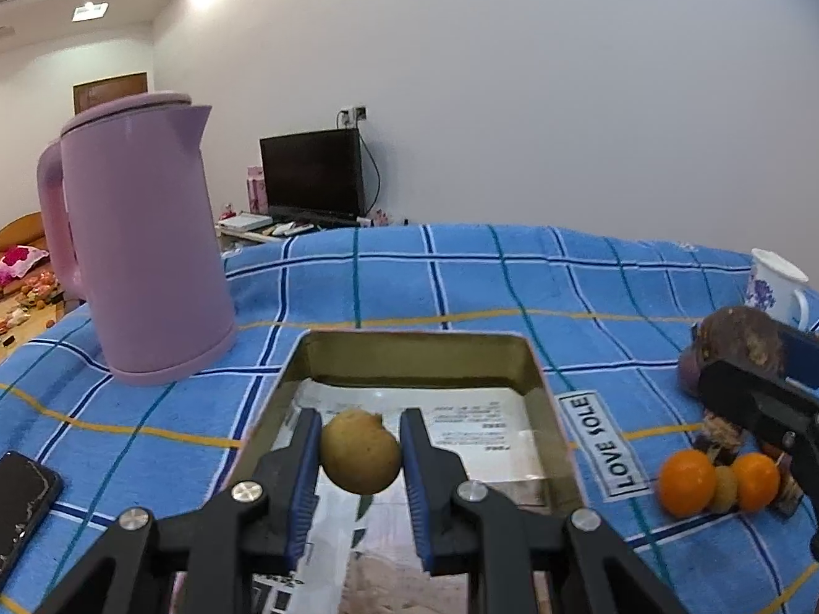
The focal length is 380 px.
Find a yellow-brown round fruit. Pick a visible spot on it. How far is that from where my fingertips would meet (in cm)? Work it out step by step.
Where the fingertips would meet: at (359, 423), depth ≈ 13.1 cm
Yellow-brown round fruit: at (358, 452), depth ≈ 10.4 cm
Ahead = object depth - fingertip depth = 10.4 - 13.1 = -2.7 cm
Right of the fingertips ≈ 0.0 cm
Down from the fingertips ≈ 0.2 cm
Total distance = √(ahead² + right² + down²) = √((-2.7)² + 0.0² + 0.2²) = 2.7 cm
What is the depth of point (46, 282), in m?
1.533
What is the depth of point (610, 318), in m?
0.322
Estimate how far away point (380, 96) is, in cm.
156.3
